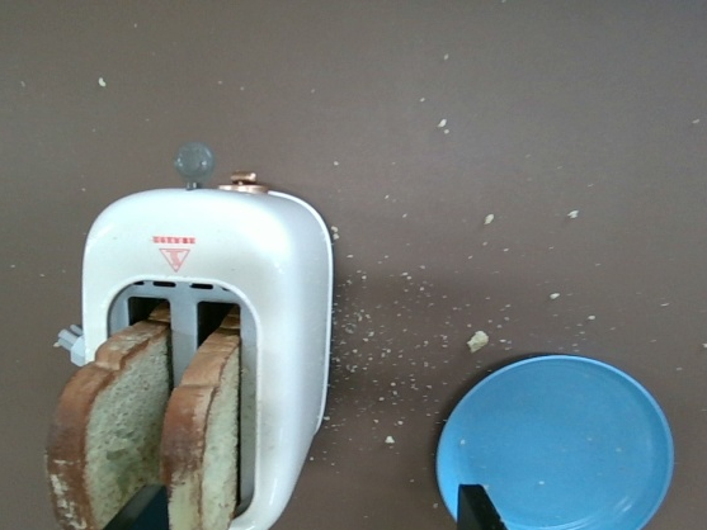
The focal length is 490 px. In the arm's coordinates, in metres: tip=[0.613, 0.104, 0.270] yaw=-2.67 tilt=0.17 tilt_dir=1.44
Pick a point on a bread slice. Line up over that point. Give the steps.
Bread slice: at (202, 421)
Spot straight below the gripper: (363, 309)
Error right in the picture ≈ -0.059 m
Error up in the picture ≈ 0.000 m
Picture right, in the arm's axes = (cos(yaw), sin(yaw)) = (cos(-2.67), sin(-2.67)) = (-0.891, -0.454)
Picture up, in the arm's axes = (-sin(yaw), cos(yaw)) = (0.454, -0.891)
Move = error right · picture right + error up · picture up = -0.059 · (-0.891, -0.454) + 0.000 · (0.454, -0.891) = (0.053, 0.027) m
Target = tip + move = (0.613, 0.104) + (0.053, 0.027) = (0.666, 0.131) m
Length of the move = √(0.053² + 0.027²) = 0.059 m
Lined up before moving (within 0.02 m)? 0.059 ≥ 0.02, so no
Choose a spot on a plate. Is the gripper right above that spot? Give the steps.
Plate: at (562, 436)
Spot straight below the gripper: (363, 309)
Error right in the picture ≈ 0.178 m
Error up in the picture ≈ -0.114 m
Picture right, in the arm's axes = (cos(yaw), sin(yaw)) = (cos(-2.67), sin(-2.67)) = (-0.891, -0.454)
Picture up, in the arm's axes = (-sin(yaw), cos(yaw)) = (0.454, -0.891)
Move = error right · picture right + error up · picture up = 0.178 · (-0.891, -0.454) + (-0.114) · (0.454, -0.891) = (-0.210, 0.021) m
Target = tip + move = (0.613, 0.104) + (-0.210, 0.021) = (0.403, 0.125) m
Length of the move = √((-0.210)² + 0.021²) = 0.211 m
Lined up (within 0.02 m)? 0.211 ≥ 0.02, so no
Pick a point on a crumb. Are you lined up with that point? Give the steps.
Crumb: at (477, 341)
Spot straight below the gripper: (363, 309)
Error right in the picture ≈ 0.100 m
Error up in the picture ≈ -0.029 m
Picture right, in the arm's axes = (cos(yaw), sin(yaw)) = (cos(-2.67), sin(-2.67)) = (-0.891, -0.454)
Picture up, in the arm's axes = (-sin(yaw), cos(yaw)) = (0.454, -0.891)
Move = error right · picture right + error up · picture up = 0.100 · (-0.891, -0.454) + (-0.029) · (0.454, -0.891) = (-0.102, -0.020) m
Target = tip + move = (0.613, 0.104) + (-0.102, -0.020) = (0.511, 0.084) m
Length of the move = √((-0.102)² + (-0.020)²) = 0.104 m
Lined up (within 0.02 m)? 0.104 ≥ 0.02, so no
